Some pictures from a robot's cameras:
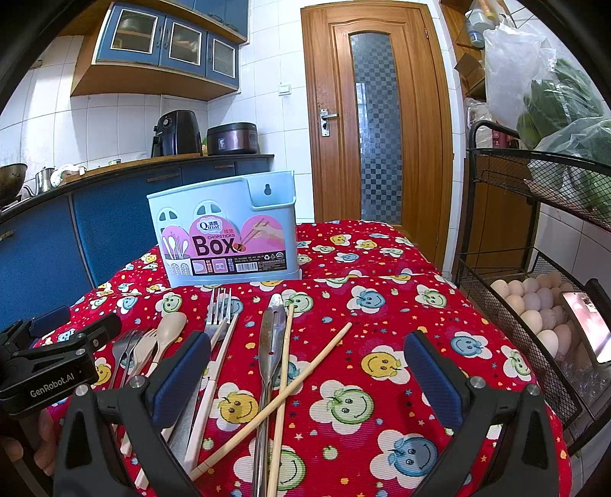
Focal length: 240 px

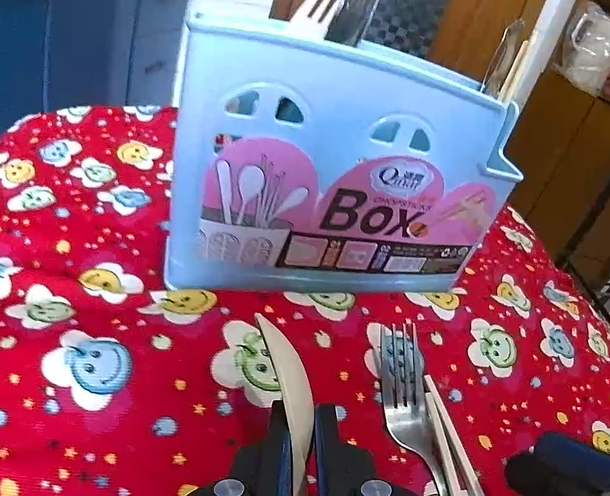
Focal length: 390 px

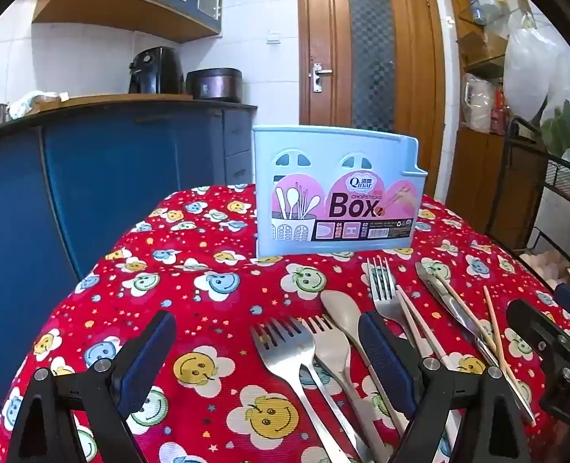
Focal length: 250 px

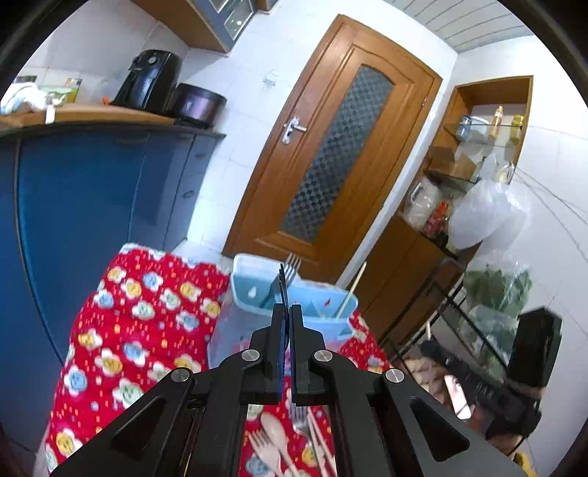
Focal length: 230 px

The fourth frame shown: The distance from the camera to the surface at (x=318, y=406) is twenty-eight centimetres.
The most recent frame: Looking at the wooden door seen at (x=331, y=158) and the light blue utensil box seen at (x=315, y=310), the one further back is the wooden door.
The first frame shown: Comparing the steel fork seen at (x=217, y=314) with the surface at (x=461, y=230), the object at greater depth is the surface at (x=461, y=230).
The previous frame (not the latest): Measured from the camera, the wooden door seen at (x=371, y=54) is one hundred eight centimetres away.
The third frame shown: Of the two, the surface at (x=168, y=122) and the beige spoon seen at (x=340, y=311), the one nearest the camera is the beige spoon seen at (x=340, y=311).
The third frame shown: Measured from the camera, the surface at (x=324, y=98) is one hundred twenty-four centimetres away.
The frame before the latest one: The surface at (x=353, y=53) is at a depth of one hundred ten centimetres.
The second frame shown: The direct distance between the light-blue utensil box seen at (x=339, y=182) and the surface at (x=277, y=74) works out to six centimetres.
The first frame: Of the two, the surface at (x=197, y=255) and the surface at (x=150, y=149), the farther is the surface at (x=150, y=149).
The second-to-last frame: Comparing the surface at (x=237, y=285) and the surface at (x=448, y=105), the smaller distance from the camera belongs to the surface at (x=237, y=285).
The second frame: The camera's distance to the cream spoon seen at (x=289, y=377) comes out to eleven centimetres.
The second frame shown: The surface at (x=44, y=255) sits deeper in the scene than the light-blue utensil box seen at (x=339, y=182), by three centimetres.
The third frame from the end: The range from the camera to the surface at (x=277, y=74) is fourteen centimetres.
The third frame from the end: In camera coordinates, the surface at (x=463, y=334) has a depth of twenty-two centimetres.
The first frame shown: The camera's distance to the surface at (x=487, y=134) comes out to seventy-two centimetres.
